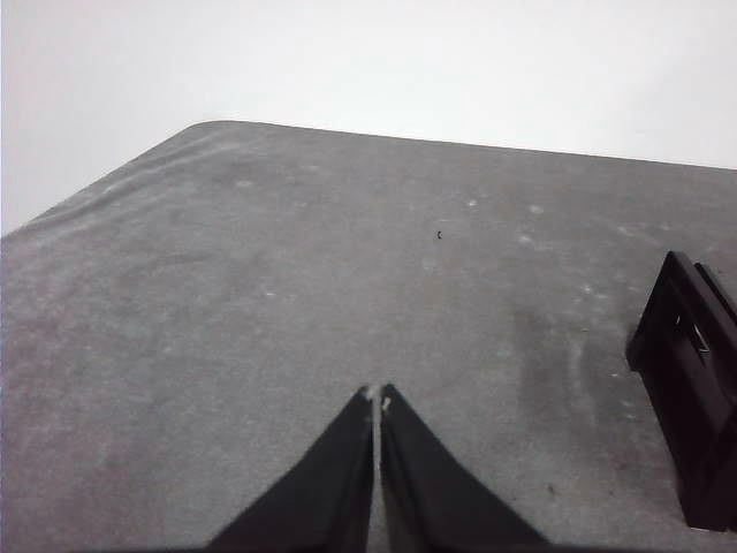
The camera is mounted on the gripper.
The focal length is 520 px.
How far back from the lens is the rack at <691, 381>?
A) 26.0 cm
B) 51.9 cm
A
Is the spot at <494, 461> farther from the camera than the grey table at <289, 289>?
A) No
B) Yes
A
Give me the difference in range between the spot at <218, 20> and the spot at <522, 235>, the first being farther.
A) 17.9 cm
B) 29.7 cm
A
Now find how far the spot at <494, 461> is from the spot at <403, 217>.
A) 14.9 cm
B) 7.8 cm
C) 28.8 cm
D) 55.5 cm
C
